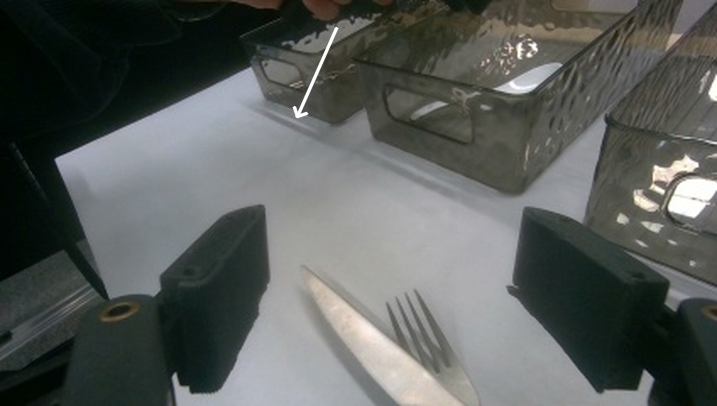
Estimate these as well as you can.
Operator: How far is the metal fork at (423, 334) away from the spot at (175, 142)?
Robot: about 36.6 centimeters
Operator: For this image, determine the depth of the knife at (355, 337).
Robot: about 18.5 centimeters
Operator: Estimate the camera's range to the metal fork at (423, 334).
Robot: about 18.9 centimeters
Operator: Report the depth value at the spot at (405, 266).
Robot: about 22.9 centimeters
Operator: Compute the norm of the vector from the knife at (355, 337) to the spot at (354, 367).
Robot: about 1.8 centimeters
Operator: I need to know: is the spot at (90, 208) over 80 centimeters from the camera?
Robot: nope
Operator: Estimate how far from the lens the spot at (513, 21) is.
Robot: about 42.1 centimeters
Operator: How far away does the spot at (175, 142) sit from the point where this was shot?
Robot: about 42.3 centimeters
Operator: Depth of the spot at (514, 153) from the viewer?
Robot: about 22.8 centimeters
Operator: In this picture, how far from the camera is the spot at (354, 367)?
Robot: about 18.9 centimeters
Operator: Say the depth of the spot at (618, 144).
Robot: about 17.0 centimeters
